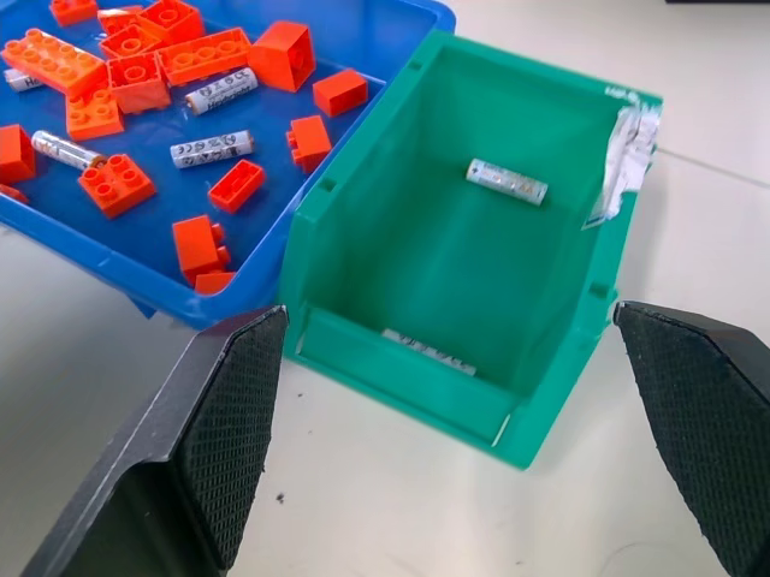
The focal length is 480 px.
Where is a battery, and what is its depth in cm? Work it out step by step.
Position in the image: (238, 83)
Endpoints: (189, 106), (255, 76)
Size in the image = sqrt((255 - 189)^2 + (106 - 76)^2) = 72 px
Actual size: about 4.8 cm
Distance = focal length * actual size / size in the image = 480 * 4.8 / 72 = 32.0 cm
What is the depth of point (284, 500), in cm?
19.9
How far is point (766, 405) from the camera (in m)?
0.062
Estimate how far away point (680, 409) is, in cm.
8.0
